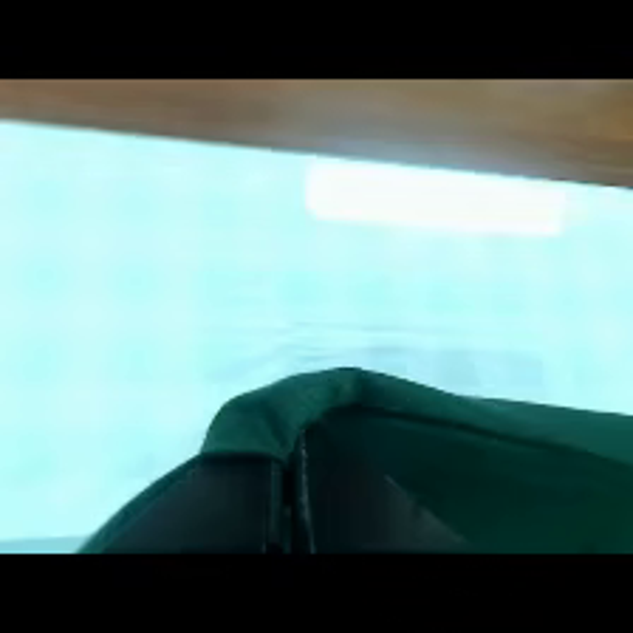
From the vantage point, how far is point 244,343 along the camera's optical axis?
60.0 centimetres

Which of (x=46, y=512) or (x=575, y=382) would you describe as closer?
(x=46, y=512)

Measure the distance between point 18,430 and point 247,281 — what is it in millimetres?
231

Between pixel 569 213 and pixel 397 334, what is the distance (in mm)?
283

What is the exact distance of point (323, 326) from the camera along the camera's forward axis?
24.78 inches

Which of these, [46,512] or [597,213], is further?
[597,213]

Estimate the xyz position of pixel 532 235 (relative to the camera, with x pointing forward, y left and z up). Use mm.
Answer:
(744, -261, 101)

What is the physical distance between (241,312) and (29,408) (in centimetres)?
19.4

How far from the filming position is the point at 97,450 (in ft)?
1.72

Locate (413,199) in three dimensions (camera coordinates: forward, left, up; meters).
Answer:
(0.715, -0.125, 0.135)

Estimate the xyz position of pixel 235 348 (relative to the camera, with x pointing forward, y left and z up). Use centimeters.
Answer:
(59.5, 5.2, -1.9)

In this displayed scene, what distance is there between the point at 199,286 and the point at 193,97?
0.689 feet

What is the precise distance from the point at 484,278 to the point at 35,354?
1.446ft

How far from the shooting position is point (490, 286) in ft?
2.30

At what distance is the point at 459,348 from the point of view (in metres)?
0.66

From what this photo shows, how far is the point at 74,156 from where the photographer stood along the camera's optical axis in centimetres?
61.6

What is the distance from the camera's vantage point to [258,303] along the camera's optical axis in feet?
2.02

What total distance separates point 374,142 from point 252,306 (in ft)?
0.81

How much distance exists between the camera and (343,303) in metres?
0.64

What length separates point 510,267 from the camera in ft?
2.36
